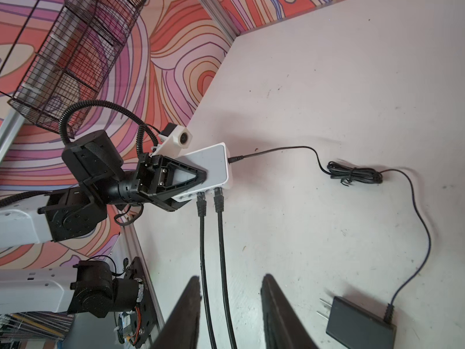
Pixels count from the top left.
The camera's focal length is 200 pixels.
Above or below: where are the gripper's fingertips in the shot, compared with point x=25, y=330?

above

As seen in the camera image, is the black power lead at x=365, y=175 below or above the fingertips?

above

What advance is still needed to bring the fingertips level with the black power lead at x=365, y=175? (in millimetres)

148

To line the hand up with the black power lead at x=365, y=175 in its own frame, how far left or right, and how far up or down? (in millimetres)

171 right; 20 down

